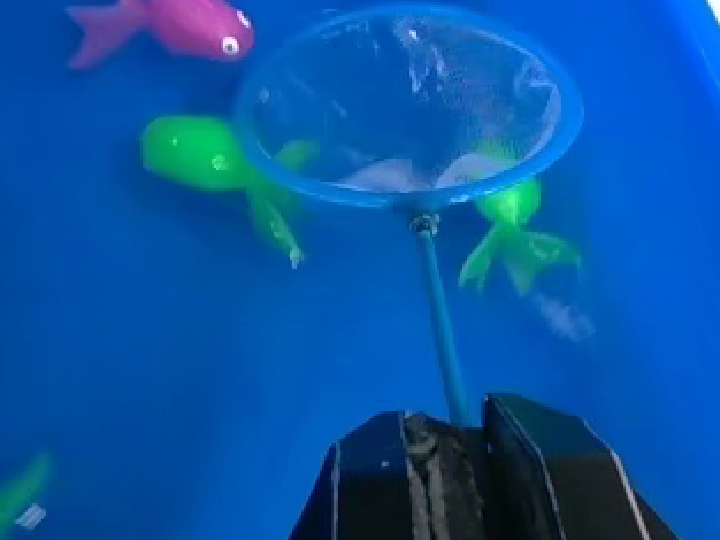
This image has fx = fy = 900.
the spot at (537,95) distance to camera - 18 cm
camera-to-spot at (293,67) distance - 19 cm
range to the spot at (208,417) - 17 cm
